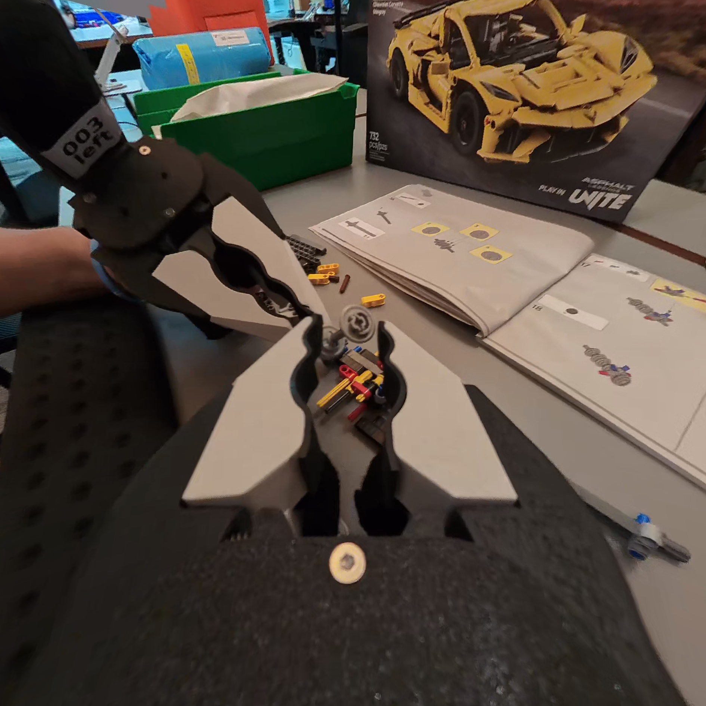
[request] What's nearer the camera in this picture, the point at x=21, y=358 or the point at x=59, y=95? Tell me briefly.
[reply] The point at x=59, y=95, it seems.
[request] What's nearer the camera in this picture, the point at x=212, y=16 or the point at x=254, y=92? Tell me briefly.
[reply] The point at x=254, y=92, it seems.
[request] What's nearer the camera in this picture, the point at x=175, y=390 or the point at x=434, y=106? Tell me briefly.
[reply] The point at x=175, y=390, it seems.
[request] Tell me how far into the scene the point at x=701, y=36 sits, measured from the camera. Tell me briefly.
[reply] The camera is 0.256 meters from the point at x=701, y=36.
